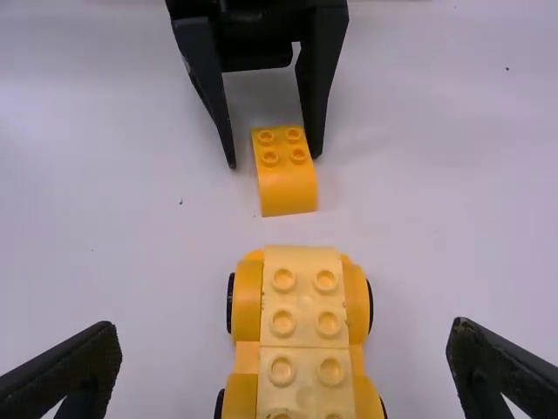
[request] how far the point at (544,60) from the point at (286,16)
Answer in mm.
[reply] Approximately 253 millimetres
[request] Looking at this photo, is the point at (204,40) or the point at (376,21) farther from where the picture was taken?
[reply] The point at (376,21)
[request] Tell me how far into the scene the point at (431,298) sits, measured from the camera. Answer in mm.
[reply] Approximately 172 millimetres
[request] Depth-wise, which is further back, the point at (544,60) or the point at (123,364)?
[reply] The point at (544,60)
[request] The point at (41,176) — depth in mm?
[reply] Approximately 205 millimetres
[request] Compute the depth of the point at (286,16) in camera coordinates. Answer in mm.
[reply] Approximately 192 millimetres
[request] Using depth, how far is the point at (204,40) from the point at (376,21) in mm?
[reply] Approximately 217 millimetres
